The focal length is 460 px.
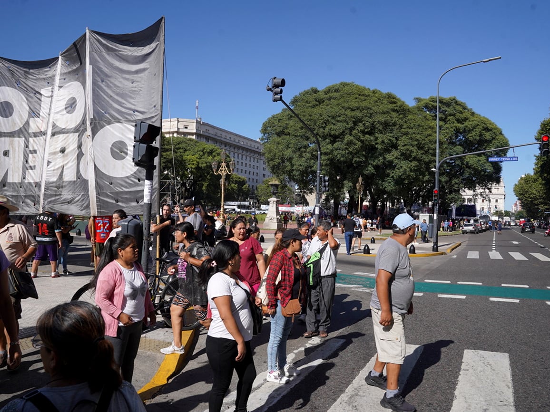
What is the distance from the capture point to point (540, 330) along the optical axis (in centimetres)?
719

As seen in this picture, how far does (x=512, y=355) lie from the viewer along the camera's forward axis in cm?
583

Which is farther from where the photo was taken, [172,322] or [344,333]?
[344,333]

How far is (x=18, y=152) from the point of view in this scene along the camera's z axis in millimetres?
10920

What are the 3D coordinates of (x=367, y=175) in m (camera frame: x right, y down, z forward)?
(8.33, -2.80, 41.98)

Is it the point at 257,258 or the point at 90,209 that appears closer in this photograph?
the point at 257,258

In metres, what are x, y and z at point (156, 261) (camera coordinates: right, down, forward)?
(-1.99, 0.93, 7.77)

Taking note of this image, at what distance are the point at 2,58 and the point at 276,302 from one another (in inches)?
405

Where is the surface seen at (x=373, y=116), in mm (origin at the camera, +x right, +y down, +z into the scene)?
(8758, -7970, 41354)

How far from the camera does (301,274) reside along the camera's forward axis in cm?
565

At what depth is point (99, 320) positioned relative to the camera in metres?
1.78

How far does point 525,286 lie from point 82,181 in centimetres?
1081

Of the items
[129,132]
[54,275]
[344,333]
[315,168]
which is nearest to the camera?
[344,333]

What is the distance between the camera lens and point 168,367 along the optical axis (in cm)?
499

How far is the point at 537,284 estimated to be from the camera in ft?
39.7

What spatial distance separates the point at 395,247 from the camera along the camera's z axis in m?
4.19

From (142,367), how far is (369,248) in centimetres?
1926

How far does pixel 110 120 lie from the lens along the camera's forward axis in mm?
8951

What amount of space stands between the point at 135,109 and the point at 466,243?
2931cm

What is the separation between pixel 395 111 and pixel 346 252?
28196 millimetres

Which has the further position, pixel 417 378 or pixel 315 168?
pixel 315 168

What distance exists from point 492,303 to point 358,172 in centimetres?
3278

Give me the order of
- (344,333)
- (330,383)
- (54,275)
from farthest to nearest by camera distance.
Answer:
1. (54,275)
2. (344,333)
3. (330,383)
